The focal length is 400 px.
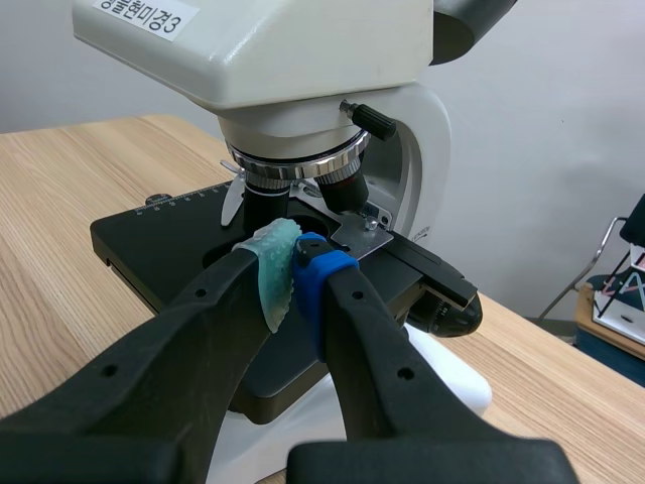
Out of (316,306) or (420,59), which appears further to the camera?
(420,59)

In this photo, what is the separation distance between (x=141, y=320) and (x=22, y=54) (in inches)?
34.56

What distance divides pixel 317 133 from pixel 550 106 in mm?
1240

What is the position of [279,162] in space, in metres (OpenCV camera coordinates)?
(-0.022, -0.034, 0.175)

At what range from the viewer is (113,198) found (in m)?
0.551

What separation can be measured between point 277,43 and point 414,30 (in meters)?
0.069

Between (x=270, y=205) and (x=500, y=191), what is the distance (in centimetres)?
128.8

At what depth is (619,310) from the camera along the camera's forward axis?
1026 mm

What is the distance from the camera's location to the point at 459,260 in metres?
1.493

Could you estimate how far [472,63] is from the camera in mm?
1173

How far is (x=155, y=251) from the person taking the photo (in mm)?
193

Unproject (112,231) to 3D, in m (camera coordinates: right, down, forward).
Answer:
(-0.111, -0.004, 0.200)

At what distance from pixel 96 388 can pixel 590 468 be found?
42.6 cm

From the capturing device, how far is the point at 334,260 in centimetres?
10.5

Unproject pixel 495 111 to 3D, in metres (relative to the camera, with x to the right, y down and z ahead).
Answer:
(0.517, -0.399, 1.217)

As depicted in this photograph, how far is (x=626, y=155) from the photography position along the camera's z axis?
1.137 meters

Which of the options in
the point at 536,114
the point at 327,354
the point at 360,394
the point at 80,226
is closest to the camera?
the point at 360,394

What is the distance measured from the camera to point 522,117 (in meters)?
1.197

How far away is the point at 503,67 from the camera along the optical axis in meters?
1.145

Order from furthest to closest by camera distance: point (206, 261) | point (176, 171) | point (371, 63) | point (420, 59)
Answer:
point (176, 171)
point (206, 261)
point (420, 59)
point (371, 63)

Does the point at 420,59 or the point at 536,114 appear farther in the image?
the point at 536,114

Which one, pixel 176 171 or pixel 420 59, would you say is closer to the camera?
pixel 420 59

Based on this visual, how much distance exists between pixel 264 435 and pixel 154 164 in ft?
1.753
